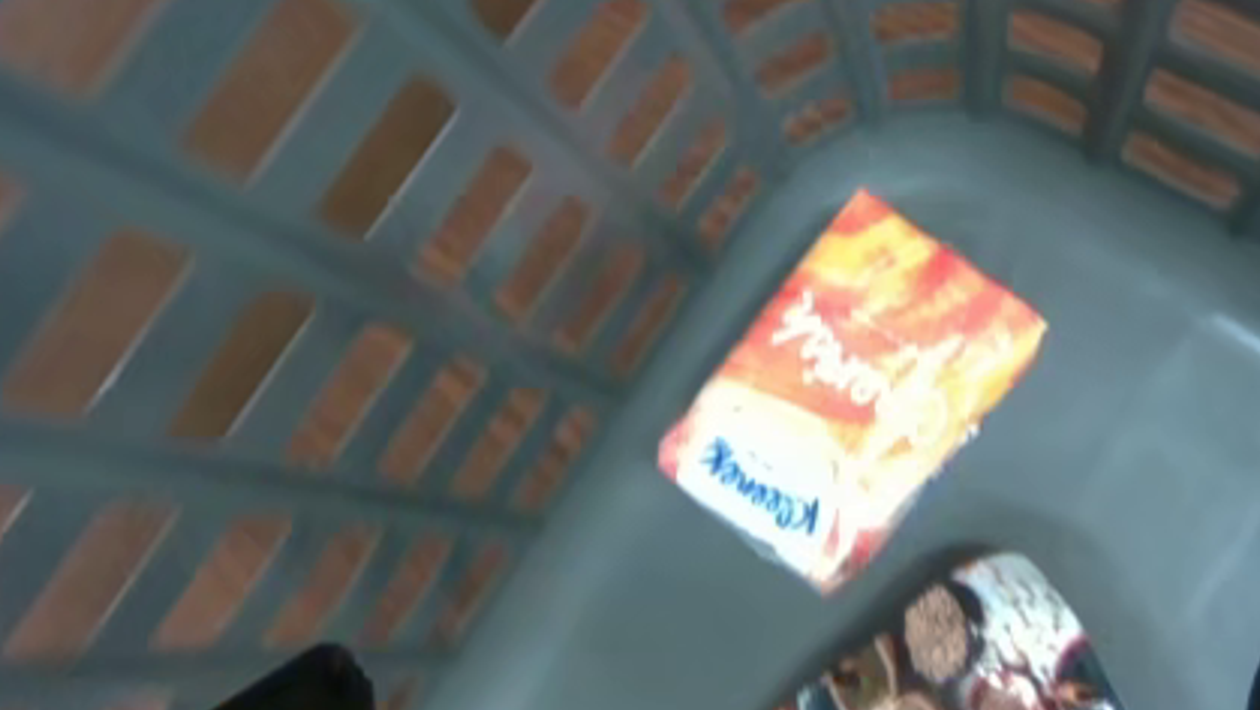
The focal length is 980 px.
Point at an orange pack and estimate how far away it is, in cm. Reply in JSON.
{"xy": [888, 347], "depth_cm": 20.9}
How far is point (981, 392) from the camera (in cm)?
20.6
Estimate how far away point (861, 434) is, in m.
0.207
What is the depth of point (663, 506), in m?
0.237
